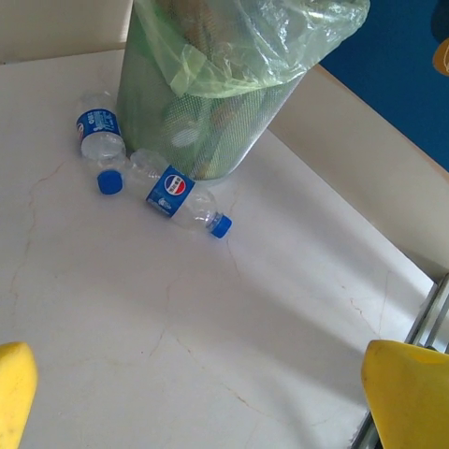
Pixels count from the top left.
> Is the end effector positioned to the left of the bin located at (210, 122)? Yes or no?
yes
> gripper close to the loose blue cap located at (109, 182): should it move right or left to line up?
left
> If we drive the gripper forward 0.2 metres, do the fingertips stop short of the point where they'd be even with the loose blue cap located at (109, 182)? Yes or no?
yes
